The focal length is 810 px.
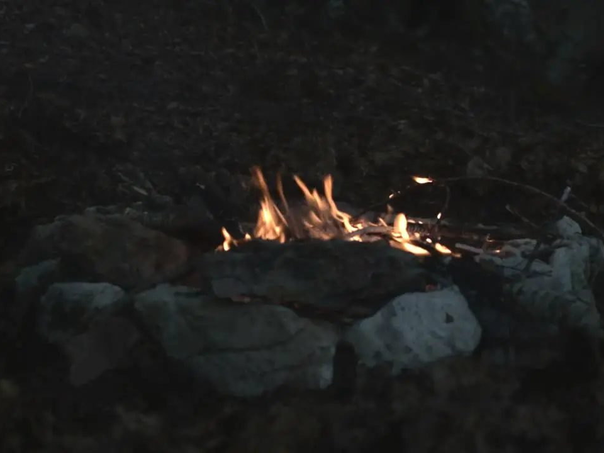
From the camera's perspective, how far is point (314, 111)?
717 cm

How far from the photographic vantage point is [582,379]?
3.55 m

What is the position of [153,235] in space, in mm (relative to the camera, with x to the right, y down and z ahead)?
(-750, 46, 4104)

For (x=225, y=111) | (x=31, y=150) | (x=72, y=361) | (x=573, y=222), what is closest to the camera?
(x=72, y=361)

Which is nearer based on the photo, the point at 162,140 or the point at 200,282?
the point at 200,282

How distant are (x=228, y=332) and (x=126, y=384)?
53cm

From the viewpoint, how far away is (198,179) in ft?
19.1

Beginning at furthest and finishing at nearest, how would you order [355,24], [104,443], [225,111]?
[355,24], [225,111], [104,443]

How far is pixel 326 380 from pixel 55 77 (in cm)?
455

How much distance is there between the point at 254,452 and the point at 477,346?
3.90ft

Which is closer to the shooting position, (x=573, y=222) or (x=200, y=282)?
(x=200, y=282)

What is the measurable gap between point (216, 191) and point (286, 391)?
1563 mm

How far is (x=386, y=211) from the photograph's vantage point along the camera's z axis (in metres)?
5.44

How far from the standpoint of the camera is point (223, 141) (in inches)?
258

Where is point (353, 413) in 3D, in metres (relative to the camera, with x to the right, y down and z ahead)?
(0.21, 0.76, 3.33)

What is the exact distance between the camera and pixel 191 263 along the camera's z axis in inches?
154

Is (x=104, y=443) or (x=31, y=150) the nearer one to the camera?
(x=104, y=443)

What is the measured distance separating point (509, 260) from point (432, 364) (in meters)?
0.75

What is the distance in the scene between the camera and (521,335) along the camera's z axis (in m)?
3.70

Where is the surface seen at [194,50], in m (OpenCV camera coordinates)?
(-1.05, -1.71, 7.93)

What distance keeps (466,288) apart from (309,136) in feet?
10.5

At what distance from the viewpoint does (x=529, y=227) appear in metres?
4.66

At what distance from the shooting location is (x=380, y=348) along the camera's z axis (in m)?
3.56
